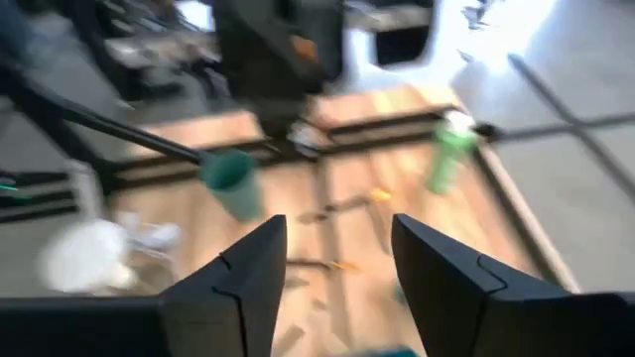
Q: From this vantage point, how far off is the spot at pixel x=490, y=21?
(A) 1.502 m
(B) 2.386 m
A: (B) 2.386 m
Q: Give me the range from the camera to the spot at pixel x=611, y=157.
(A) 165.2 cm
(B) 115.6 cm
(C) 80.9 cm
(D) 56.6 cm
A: (A) 165.2 cm
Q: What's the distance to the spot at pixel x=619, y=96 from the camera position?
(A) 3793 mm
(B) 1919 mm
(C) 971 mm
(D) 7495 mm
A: (B) 1919 mm
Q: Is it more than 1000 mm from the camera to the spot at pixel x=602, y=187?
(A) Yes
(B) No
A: (A) Yes
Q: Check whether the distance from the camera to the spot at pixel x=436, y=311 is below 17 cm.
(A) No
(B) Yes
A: (B) Yes
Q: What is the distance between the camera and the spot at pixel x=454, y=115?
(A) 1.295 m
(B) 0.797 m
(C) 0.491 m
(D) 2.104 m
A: (C) 0.491 m
